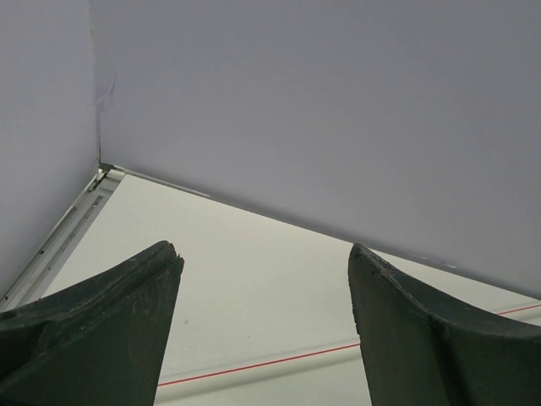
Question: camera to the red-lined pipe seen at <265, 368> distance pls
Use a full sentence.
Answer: The red-lined pipe seen at <265, 368> sits 18.8 inches from the camera.

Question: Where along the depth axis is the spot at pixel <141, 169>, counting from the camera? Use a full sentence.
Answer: The distance from the camera to the spot at pixel <141, 169> is 26.8 inches.

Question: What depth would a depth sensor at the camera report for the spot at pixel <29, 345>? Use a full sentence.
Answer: The distance between the camera and the spot at pixel <29, 345> comes out to 2.4 inches.

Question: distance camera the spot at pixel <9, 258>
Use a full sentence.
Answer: The scene depth at the spot at pixel <9, 258> is 19.4 inches.

